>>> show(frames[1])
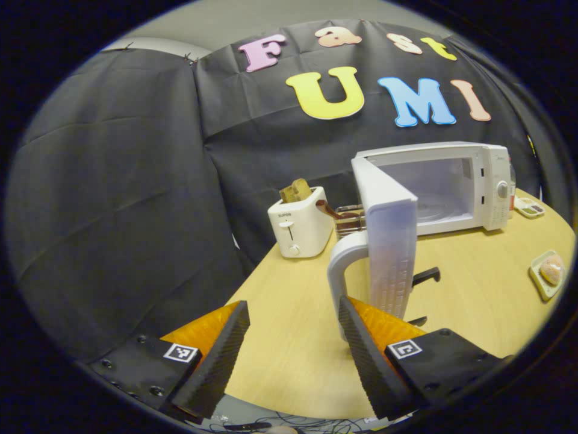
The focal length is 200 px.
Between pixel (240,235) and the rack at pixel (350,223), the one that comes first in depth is the rack at pixel (350,223).
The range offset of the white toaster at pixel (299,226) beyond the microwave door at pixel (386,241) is 15 in.
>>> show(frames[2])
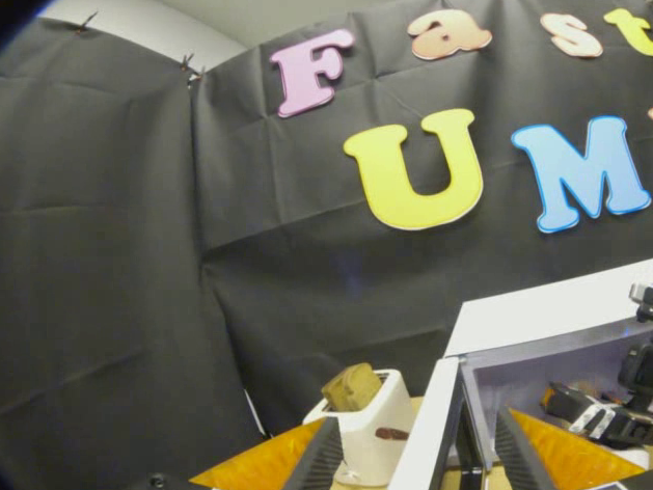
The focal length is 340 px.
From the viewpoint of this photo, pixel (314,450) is 4 in away.
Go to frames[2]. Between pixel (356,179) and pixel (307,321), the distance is 17 in.
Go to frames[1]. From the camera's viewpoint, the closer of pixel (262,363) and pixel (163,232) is pixel (262,363).
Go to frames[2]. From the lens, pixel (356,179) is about 33 in away.
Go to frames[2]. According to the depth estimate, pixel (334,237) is 33 in from the camera.
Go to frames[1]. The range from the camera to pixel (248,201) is 35 in.
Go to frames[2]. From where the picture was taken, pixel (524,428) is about 4 in away.
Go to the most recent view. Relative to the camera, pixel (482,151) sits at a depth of 29 in.
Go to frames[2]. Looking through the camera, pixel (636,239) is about 22 in away.
